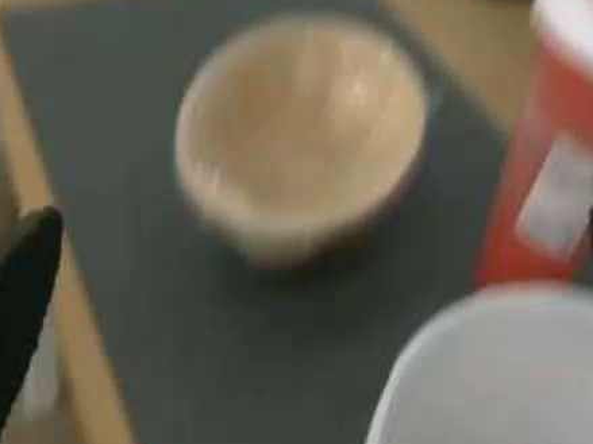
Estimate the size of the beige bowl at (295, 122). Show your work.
True span ≈ 15.9 cm
Endpoints: (243, 31), (357, 229)
Span in pixels = √((357 − 243)² + (229 − 31)²) = 228 px
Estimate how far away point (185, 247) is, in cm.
46.4
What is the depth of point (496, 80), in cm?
67.4
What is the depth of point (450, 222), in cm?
52.6
